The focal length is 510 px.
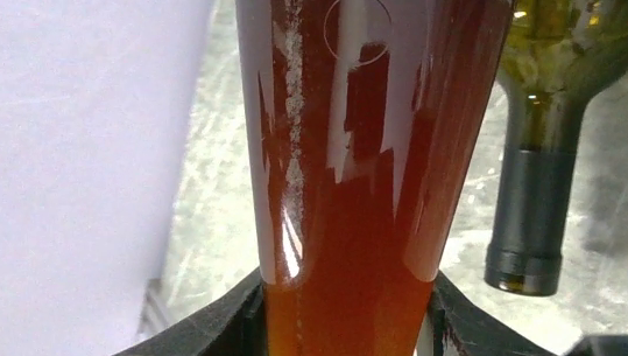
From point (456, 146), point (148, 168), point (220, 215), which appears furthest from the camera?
point (148, 168)

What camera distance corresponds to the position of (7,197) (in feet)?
1.80

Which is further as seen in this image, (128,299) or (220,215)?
(128,299)

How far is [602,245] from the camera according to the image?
209 mm

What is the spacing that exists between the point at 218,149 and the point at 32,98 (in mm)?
182

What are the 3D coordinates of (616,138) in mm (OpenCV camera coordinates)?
(133, -18, 208)

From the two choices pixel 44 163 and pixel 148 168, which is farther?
pixel 148 168

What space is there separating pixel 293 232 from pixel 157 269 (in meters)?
0.59

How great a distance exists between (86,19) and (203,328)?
0.51 meters

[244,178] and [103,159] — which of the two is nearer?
[244,178]

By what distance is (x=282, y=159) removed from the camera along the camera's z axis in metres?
0.10

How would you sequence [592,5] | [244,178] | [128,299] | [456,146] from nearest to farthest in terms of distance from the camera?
[456,146], [592,5], [244,178], [128,299]

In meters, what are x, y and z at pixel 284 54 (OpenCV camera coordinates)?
(-0.005, -0.023, 0.099)

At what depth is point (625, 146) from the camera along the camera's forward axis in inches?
8.07

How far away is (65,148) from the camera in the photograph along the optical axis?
560 millimetres

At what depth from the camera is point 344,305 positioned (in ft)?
0.34

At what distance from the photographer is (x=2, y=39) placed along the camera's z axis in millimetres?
503

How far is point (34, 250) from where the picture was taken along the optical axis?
0.58 m

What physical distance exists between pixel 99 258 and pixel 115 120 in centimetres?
16.7

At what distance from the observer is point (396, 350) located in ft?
0.35

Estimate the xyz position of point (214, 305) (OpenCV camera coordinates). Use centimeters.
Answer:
(-2.1, 2.7, 10.8)

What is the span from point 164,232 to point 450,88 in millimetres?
592
